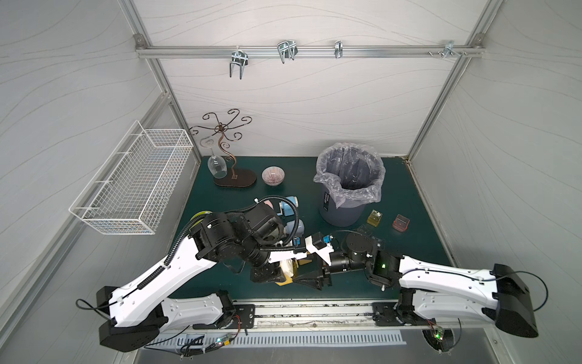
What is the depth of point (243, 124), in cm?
90.4
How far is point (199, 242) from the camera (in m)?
0.403
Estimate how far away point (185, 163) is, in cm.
77.3
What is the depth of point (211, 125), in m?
0.908
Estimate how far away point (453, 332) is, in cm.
72.2
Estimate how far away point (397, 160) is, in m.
1.241
